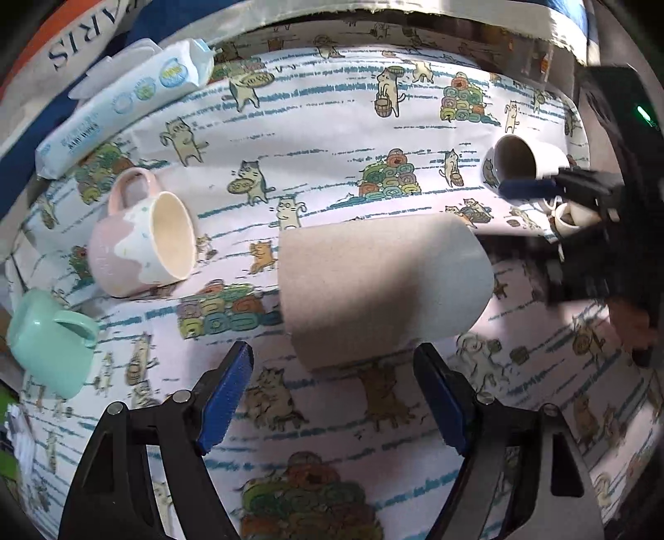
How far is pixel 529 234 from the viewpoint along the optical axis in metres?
0.105

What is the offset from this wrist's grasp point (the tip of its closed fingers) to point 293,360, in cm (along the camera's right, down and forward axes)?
(-2.3, 1.7, 2.1)

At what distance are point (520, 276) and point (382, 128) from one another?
191 mm

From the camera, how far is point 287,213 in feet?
0.853

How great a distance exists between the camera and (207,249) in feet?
0.785

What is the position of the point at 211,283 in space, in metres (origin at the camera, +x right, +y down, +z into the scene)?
(-0.104, 0.005, 0.205)

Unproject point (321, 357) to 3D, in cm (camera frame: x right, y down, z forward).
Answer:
(-0.5, 3.9, 12.1)

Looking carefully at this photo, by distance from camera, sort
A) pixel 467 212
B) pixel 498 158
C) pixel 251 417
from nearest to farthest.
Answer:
pixel 251 417
pixel 467 212
pixel 498 158

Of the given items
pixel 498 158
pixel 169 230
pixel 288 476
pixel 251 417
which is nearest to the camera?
pixel 288 476

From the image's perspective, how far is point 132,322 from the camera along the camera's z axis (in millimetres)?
180

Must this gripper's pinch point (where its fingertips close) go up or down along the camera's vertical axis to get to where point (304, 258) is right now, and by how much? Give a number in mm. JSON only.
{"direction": "up", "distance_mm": 43}

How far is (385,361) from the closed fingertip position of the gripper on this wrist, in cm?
4.0

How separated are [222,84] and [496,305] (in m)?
0.282

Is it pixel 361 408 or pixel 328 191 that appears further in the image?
pixel 328 191

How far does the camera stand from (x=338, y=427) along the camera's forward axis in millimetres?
122

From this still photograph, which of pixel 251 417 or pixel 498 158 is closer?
pixel 251 417

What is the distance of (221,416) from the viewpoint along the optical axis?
75mm

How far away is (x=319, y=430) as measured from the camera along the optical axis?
0.121 metres

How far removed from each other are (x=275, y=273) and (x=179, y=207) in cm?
12.3

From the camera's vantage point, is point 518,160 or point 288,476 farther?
point 518,160

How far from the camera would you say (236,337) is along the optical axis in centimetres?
16.7

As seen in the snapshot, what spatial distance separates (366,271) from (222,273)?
153mm

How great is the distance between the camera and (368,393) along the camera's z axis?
0.133 m

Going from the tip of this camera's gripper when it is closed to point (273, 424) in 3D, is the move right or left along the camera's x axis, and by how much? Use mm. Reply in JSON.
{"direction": "left", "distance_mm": 33}

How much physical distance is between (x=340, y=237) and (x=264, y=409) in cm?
10.6

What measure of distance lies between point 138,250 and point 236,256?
0.092 meters

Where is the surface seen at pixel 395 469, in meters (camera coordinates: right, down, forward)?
(0.033, 0.099, 0.101)
